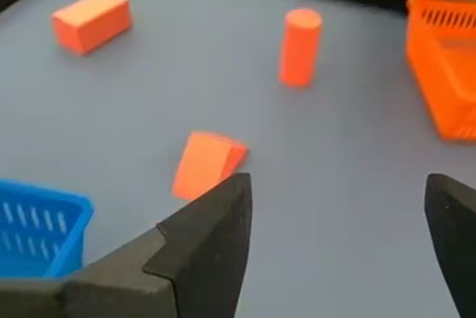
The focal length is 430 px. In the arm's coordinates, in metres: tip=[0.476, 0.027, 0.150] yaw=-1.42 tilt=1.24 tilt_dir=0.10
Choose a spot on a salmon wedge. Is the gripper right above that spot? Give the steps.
Salmon wedge: pixel (207, 162)
Spot straight below the gripper: below the image
Error right in the image ≈ -0.053 m
Error up in the image ≈ 0.128 m
Image right, in the arm's axes = (cos(yaw), sin(yaw)) = (cos(-1.42), sin(-1.42)) = (0.150, -0.989)
Image up, in the arm's axes = (-sin(yaw), cos(yaw)) = (0.989, 0.150)
Move = error right · image right + error up · image up = -0.053 · (0.150, -0.989) + 0.128 · (0.989, 0.150) = (0.119, 0.072) m
New position = tip + move = (0.476, 0.027) + (0.119, 0.072) = (0.595, 0.099) m
Distance to move = √(0.119² + 0.072²) = 0.139 m
Lined up (within 0.02 m)? 0.139 ≥ 0.02, so no
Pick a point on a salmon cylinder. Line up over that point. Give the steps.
Salmon cylinder: pixel (299, 46)
Spot straight below the gripper: below the image
Error right in the image ≈ 0.004 m
Error up in the image ≈ 0.237 m
Image right, in the arm's axes = (cos(yaw), sin(yaw)) = (cos(-1.42), sin(-1.42)) = (0.150, -0.989)
Image up, in the arm's axes = (-sin(yaw), cos(yaw)) = (0.989, 0.150)
Move = error right · image right + error up · image up = 0.004 · (0.150, -0.989) + 0.237 · (0.989, 0.150) = (0.235, 0.032) m
New position = tip + move = (0.476, 0.027) + (0.235, 0.032) = (0.711, 0.059) m
Distance to move = √(0.235² + 0.032²) = 0.237 m
Lined up already (within 0.02 m)? 0.237 ≥ 0.02, so no
